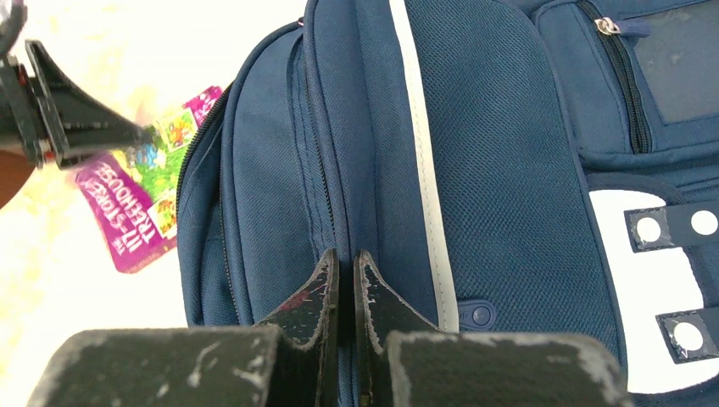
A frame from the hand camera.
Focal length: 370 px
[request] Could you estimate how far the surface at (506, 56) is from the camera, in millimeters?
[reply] It's about 242 millimeters away.
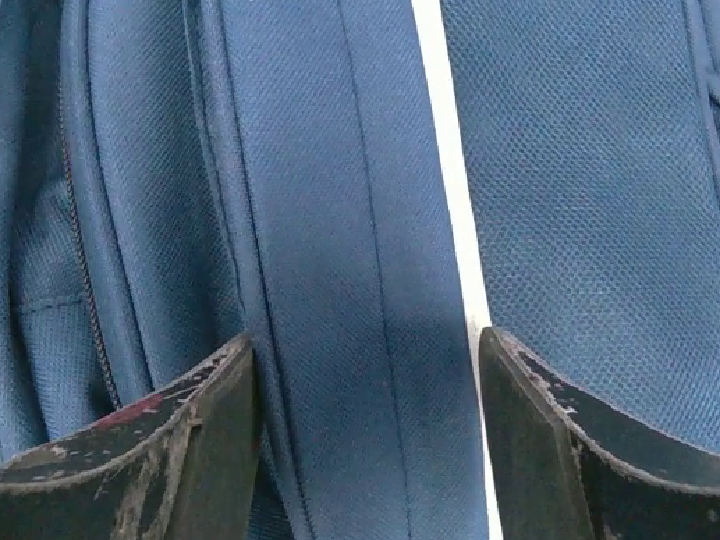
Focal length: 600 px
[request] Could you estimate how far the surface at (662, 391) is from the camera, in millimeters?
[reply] It's about 166 millimeters away.
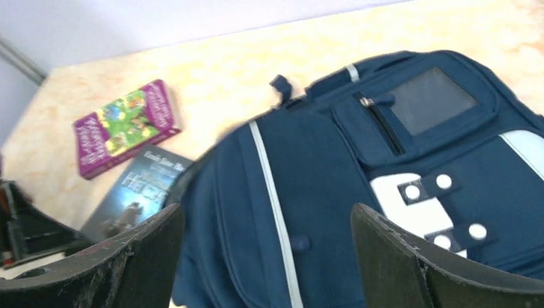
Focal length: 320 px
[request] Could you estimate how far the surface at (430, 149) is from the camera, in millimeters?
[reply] It's about 358 millimeters away.
